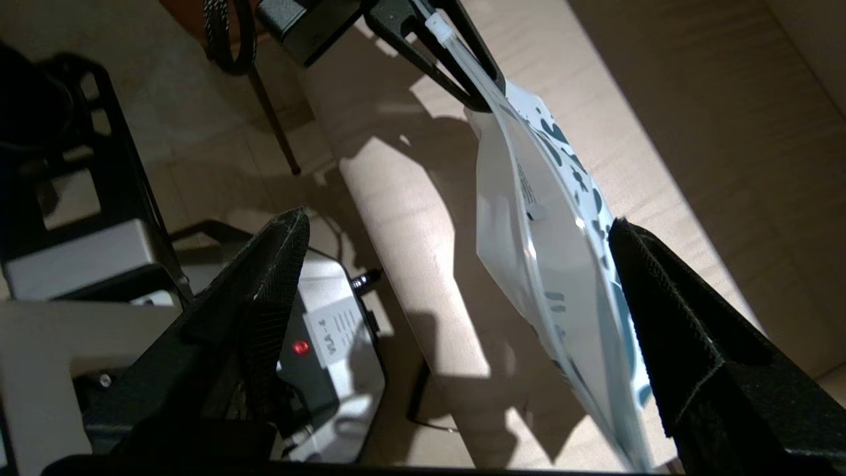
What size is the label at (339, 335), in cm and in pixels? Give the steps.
Real size: about 9.9 cm
Edges: (327, 305), (347, 356)
Size in the image = sqrt((347 - 327)^2 + (356 - 305)^2) = 55 px
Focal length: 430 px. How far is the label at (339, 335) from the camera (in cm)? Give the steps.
Distance = focal length * real size / size in the image = 430 * 9.9 / 55 = 77.4 cm
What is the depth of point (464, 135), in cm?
30.7
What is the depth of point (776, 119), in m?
0.320
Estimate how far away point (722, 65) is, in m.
0.328
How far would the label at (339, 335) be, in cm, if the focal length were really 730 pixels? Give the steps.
Distance = focal length * real size / size in the image = 730 * 9.9 / 55 = 131.4 cm
